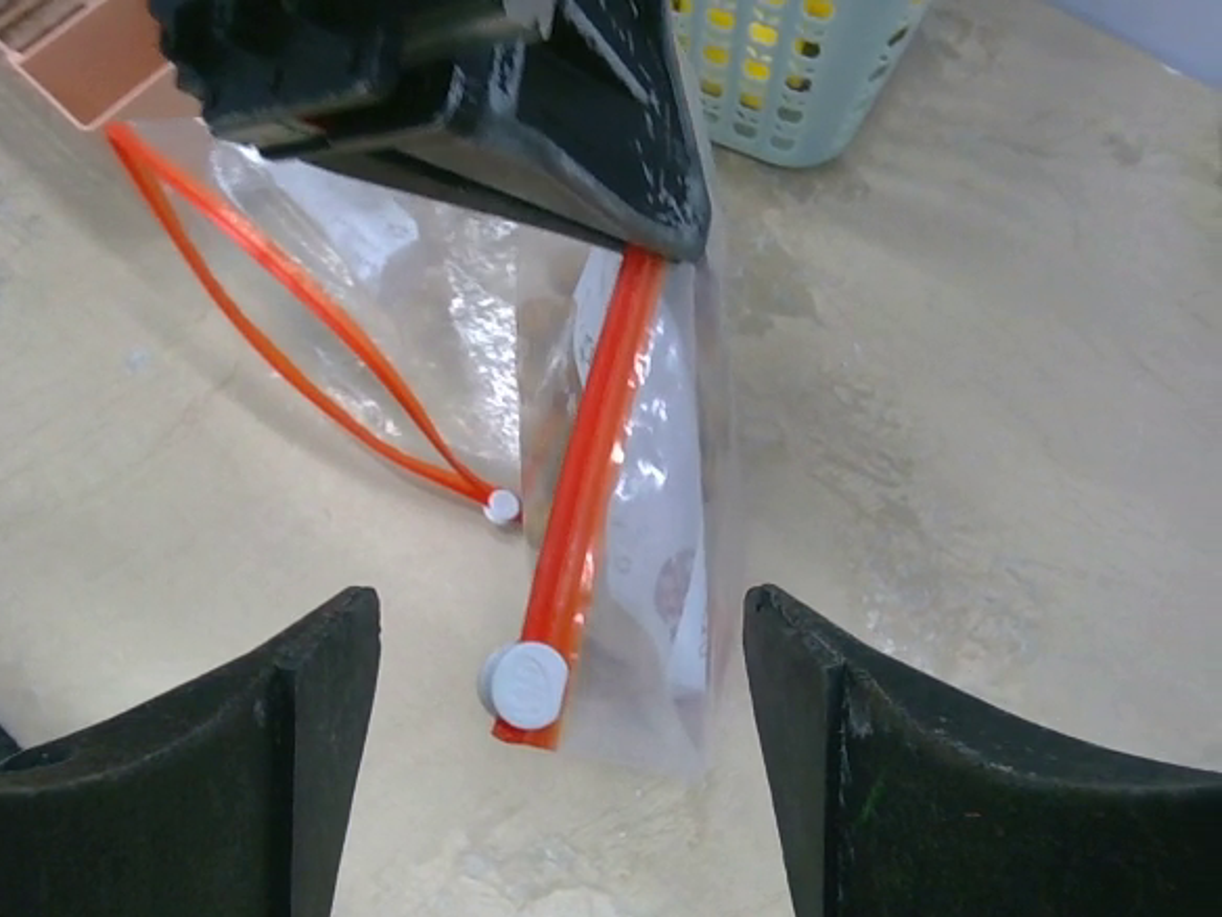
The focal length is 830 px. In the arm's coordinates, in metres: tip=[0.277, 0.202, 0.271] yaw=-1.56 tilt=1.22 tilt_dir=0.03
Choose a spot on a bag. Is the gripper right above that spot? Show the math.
Bag: pixel (605, 430)
Spot straight below the gripper: (562, 608)
Gap right in the image: about 0.009 m
Gap up in the image: about 0.035 m
Image right, in the arm's axes = (cos(yaw), sin(yaw)) = (cos(-1.56), sin(-1.56)) = (0.011, -1.000)
Image up, in the arm's axes = (-sin(yaw), cos(yaw)) = (1.000, 0.011)
Move = gap right * image right + gap up * image up = 0.009 * (0.011, -1.000) + 0.035 * (1.000, 0.011) = (0.035, -0.009) m
Goal = tip + move = (0.277, 0.202) + (0.035, -0.009) = (0.312, 0.193) m
Distance to move = sqrt(0.035^2 + (-0.009)^2) = 0.036 m
Lined up (within 0.02 m)? 0.036 >= 0.02, so no
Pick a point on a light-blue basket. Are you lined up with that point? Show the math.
Light-blue basket: pixel (791, 72)
Spot straight below the gripper: (562, 608)
Gap right in the image: about 0.104 m
Gap up in the image: about 0.298 m
Image right, in the arm's axes = (cos(yaw), sin(yaw)) = (cos(-1.56), sin(-1.56)) = (0.011, -1.000)
Image up, in the arm's axes = (-sin(yaw), cos(yaw)) = (1.000, 0.011)
Move = gap right * image right + gap up * image up = 0.104 * (0.011, -1.000) + 0.298 * (1.000, 0.011) = (0.299, -0.101) m
Goal = tip + move = (0.277, 0.202) + (0.299, -0.101) = (0.576, 0.101) m
Distance to move = sqrt(0.299^2 + (-0.101)^2) = 0.316 m
Lined up (within 0.02 m)? 0.316 >= 0.02, so no
